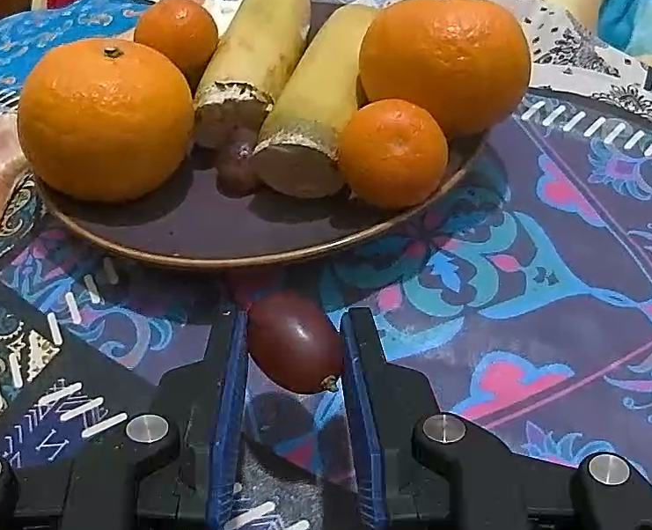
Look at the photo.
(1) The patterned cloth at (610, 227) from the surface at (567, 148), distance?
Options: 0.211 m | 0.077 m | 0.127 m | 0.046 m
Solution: 0.046 m
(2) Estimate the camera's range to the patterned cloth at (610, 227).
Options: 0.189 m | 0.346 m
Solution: 0.189 m
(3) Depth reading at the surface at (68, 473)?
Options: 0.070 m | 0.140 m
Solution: 0.070 m
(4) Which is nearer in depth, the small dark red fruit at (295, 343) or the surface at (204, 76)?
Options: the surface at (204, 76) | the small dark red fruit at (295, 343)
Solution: the small dark red fruit at (295, 343)
